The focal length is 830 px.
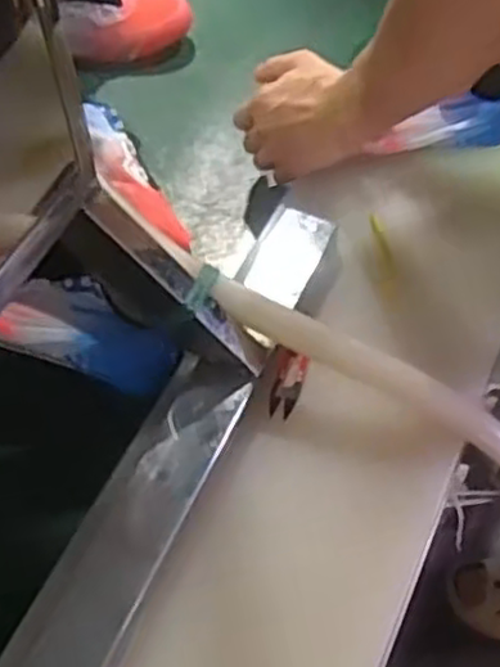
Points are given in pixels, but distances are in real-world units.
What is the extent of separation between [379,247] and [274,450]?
0.228 metres

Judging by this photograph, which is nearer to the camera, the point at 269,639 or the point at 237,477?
the point at 269,639

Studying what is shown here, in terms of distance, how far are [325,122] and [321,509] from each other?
368 millimetres

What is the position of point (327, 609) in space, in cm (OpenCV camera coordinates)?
(5.5, 19.9, 57.7)

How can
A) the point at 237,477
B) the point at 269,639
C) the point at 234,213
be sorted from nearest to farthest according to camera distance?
the point at 269,639 → the point at 237,477 → the point at 234,213

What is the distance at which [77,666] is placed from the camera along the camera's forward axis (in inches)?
21.64

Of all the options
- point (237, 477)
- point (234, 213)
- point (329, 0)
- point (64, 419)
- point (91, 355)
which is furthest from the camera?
point (329, 0)

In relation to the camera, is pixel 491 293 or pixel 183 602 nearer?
pixel 183 602

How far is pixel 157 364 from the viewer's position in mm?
704

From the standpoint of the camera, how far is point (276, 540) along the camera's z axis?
0.605 m

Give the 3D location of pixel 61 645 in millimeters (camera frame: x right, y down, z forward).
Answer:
(-130, 214, 561)

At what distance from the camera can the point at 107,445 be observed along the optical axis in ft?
2.550

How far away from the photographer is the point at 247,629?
563mm

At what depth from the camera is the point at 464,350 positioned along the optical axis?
0.706 metres

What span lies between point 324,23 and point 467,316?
0.477 m

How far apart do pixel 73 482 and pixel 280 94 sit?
40.1 cm

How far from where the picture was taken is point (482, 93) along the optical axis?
82.0 cm

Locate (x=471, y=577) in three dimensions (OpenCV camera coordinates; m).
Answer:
(0.366, 0.403, 1.315)

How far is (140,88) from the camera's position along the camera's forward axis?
0.991m

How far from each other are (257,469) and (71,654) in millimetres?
190

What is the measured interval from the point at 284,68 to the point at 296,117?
1.83 inches

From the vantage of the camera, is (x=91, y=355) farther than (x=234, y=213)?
No

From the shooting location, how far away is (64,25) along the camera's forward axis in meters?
0.965
